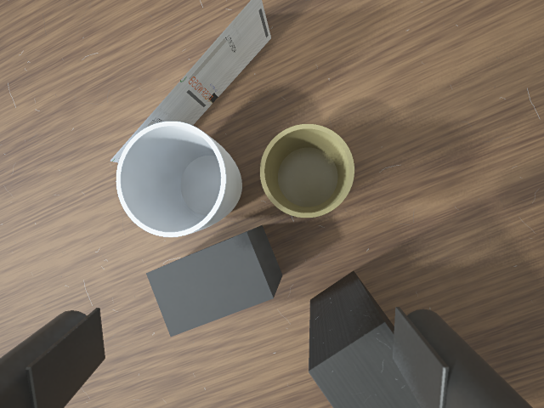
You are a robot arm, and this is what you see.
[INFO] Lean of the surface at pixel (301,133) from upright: 2°
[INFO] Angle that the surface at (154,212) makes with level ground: 87°
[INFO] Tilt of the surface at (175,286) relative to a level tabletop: 0°
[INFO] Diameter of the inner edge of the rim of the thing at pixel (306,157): 4.3 centimetres
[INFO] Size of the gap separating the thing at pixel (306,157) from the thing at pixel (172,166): 1.4 centimetres
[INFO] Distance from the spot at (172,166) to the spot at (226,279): 8.2 centimetres
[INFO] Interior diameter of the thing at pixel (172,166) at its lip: 5.1 centimetres
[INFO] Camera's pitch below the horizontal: 82°
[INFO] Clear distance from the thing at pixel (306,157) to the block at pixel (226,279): 1.9 centimetres
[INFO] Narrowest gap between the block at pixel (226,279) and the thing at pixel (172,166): 1.0 centimetres
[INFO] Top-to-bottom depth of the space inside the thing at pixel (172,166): 5.6 centimetres
